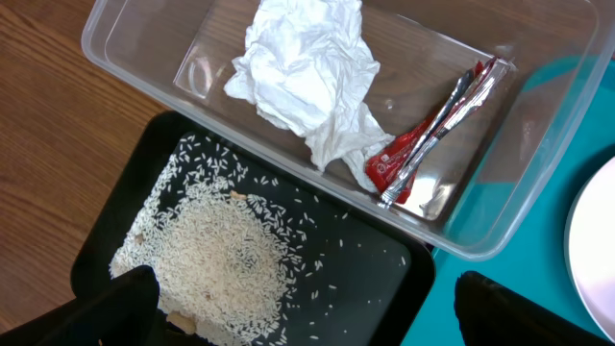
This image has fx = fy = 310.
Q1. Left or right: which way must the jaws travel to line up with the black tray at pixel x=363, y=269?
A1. Right

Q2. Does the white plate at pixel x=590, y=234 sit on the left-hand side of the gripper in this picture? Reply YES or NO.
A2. NO

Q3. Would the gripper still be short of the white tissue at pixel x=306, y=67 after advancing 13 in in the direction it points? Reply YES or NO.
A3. NO

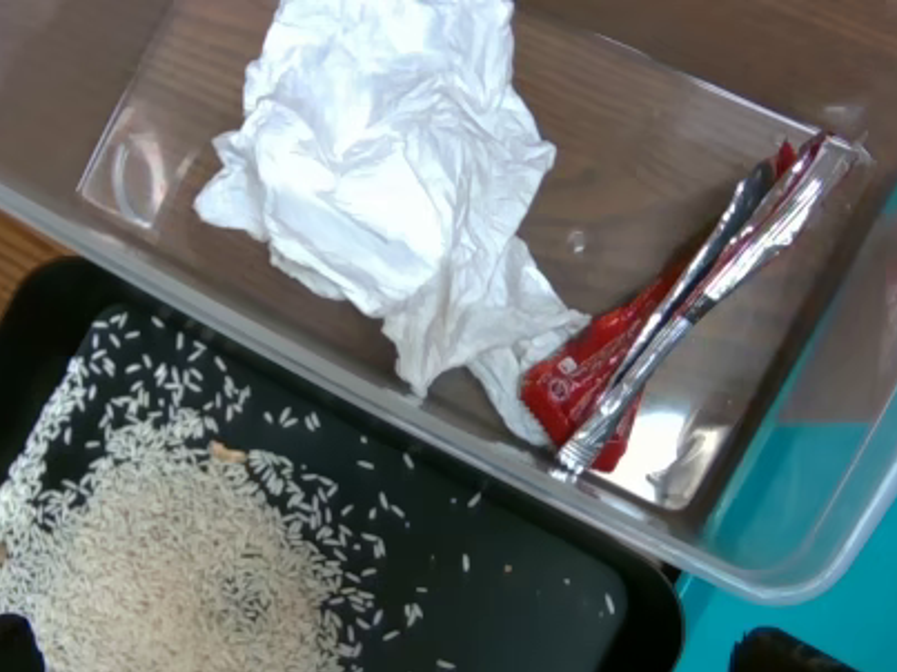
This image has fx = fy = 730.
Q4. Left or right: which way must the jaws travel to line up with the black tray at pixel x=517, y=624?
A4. Right

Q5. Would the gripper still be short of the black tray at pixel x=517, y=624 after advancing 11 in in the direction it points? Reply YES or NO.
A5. NO

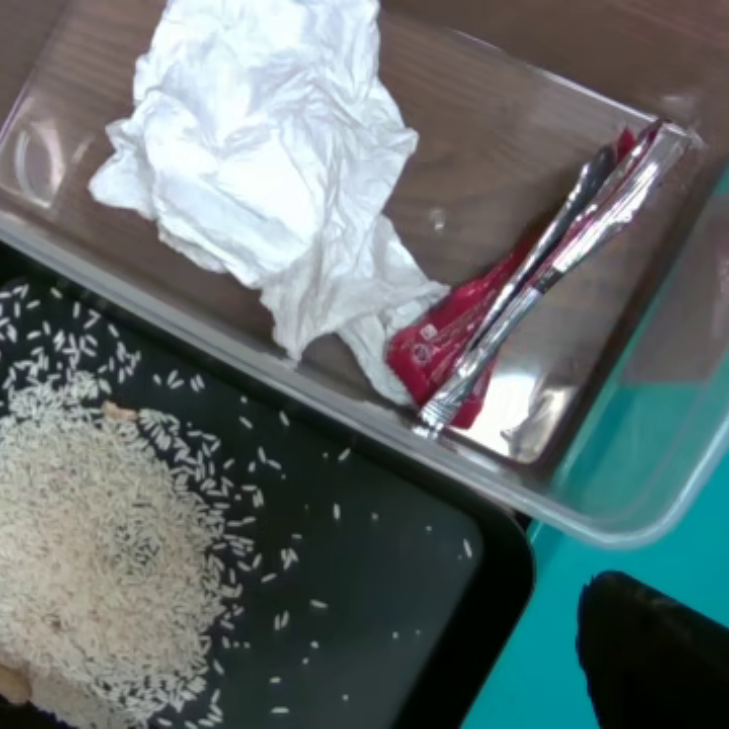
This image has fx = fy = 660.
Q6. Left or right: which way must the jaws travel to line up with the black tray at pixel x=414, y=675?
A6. Right

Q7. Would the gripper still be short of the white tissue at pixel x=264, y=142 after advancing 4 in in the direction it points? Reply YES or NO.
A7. YES

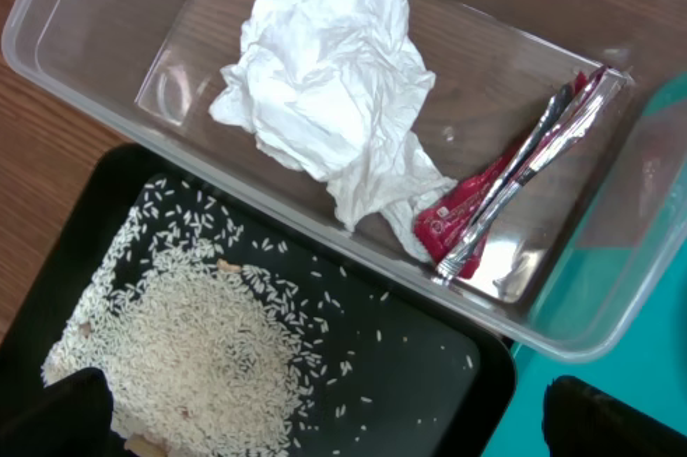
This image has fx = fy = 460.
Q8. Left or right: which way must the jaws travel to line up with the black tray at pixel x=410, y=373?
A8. Right

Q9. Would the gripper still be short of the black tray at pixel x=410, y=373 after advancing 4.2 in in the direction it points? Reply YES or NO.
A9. YES

